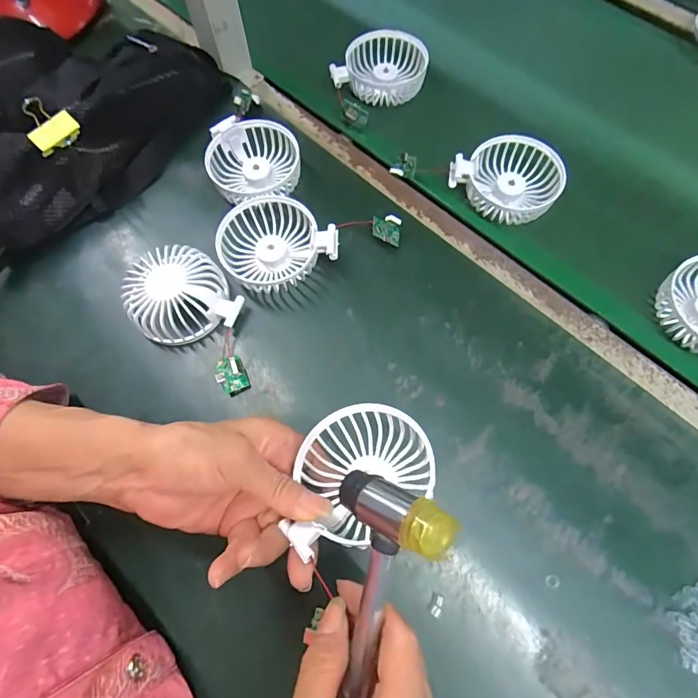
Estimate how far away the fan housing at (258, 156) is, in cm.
42.4
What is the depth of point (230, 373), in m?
0.347
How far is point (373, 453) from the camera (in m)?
0.262
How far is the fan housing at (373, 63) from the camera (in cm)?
47.4
